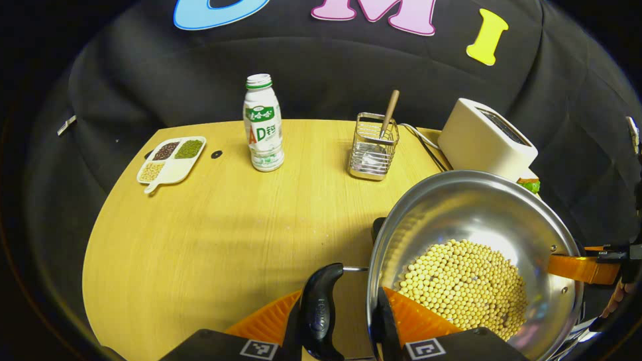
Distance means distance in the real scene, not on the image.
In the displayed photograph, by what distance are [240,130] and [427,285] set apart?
0.553 m

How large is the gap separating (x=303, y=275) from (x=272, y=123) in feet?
0.877

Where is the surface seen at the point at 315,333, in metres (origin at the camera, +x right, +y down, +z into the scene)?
(-0.005, 0.092, 0.085)

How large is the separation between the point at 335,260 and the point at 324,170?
0.664 ft

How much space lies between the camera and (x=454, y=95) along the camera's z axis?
55.5 centimetres

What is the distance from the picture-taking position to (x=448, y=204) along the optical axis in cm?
19.2

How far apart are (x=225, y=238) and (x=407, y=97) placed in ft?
2.099

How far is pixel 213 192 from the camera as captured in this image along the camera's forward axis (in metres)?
0.358

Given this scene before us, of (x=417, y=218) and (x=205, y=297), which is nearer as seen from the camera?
(x=417, y=218)

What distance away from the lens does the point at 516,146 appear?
0.794ft

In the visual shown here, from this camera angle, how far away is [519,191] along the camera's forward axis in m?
0.171

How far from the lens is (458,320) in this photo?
0.127m

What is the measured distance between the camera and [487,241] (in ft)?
0.632

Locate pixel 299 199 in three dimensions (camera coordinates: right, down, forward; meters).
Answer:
(-0.036, 0.035, 0.352)

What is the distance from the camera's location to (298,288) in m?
0.235

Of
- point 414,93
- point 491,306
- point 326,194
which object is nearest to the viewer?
point 491,306

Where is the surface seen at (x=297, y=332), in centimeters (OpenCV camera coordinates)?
(-1.4, 8.4, 7.9)

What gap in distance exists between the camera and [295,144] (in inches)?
18.73

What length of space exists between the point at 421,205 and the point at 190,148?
0.484m

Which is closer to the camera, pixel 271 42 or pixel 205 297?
pixel 205 297

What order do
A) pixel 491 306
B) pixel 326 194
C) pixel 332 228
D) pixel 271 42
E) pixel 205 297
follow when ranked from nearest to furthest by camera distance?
pixel 491 306
pixel 205 297
pixel 332 228
pixel 326 194
pixel 271 42

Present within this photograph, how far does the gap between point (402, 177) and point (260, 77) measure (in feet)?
1.091

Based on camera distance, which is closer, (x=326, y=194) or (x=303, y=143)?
(x=326, y=194)
